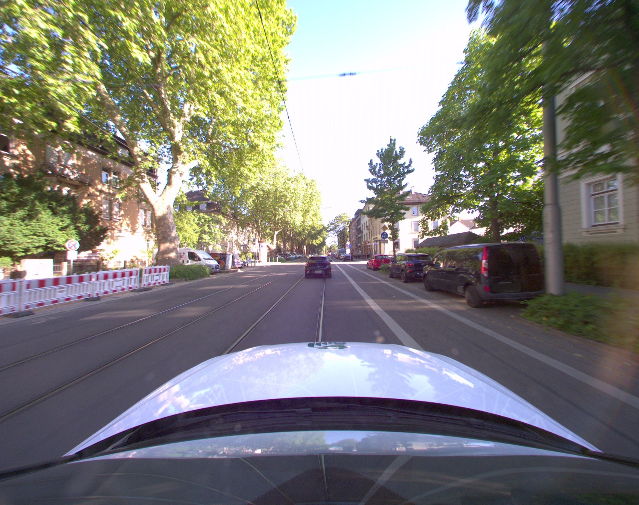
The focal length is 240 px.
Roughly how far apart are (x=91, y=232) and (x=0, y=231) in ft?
15.8

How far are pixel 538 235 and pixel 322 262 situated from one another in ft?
53.9

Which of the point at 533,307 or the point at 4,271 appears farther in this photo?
the point at 4,271

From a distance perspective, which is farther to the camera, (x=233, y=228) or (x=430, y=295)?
(x=233, y=228)

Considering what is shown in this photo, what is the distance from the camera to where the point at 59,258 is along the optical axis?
18965mm

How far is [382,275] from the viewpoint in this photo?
17.0 meters

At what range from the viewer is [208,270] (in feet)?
61.0

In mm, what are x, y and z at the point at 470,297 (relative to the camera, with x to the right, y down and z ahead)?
(4202, 1330, 6867)

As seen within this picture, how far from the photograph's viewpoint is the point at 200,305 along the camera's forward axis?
7.59 meters

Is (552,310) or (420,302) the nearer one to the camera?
(552,310)

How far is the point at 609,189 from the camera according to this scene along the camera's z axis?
929 cm

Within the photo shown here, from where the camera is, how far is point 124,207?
26.8m

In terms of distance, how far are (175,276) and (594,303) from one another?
1802 centimetres

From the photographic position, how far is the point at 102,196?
78.7ft

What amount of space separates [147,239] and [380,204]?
29.1m

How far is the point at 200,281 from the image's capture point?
16065 millimetres

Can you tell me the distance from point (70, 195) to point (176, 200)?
25.9ft

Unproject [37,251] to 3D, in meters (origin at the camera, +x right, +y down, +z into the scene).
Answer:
(-19.25, 0.02, 16.08)

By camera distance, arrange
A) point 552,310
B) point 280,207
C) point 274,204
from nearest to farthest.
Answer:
point 552,310, point 274,204, point 280,207

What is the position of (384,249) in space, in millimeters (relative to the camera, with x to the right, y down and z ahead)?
(10711, -280, 42295)

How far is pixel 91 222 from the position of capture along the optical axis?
59.8ft

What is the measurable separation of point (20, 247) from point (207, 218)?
85.4ft

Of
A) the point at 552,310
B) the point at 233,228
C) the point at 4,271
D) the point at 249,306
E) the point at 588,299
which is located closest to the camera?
the point at 552,310
